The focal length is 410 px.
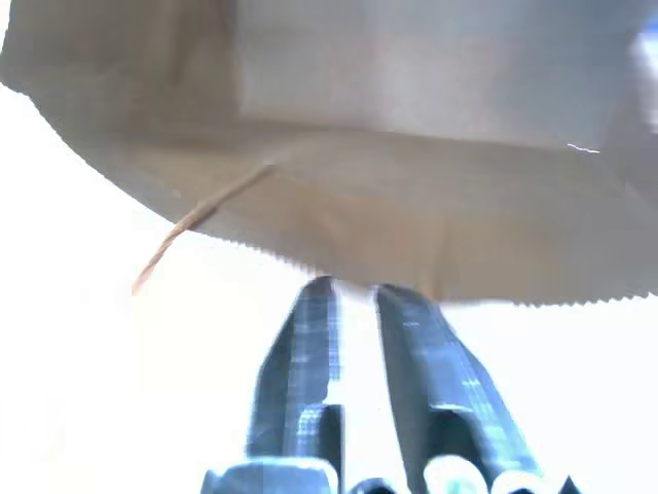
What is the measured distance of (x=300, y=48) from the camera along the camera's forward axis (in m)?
0.200

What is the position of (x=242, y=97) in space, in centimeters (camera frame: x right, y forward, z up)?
(-4.2, 20.9, 7.7)

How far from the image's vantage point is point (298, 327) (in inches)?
2.69

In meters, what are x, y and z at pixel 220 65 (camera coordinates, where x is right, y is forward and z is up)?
(-0.052, 0.204, 0.092)

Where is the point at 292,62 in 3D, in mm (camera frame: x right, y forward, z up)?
(-16, 202, 92)

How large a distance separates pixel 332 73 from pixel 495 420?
0.580 feet

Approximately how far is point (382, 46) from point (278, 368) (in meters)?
0.176

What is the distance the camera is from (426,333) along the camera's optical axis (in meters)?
0.067

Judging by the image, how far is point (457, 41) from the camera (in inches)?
7.37

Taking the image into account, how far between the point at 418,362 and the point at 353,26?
0.179 metres

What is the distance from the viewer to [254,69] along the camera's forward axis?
0.206 meters

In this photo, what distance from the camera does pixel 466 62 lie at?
0.613ft

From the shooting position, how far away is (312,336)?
0.067 meters

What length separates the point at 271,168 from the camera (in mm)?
180

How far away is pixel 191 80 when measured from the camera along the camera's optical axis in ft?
0.657

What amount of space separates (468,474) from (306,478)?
2.3 centimetres
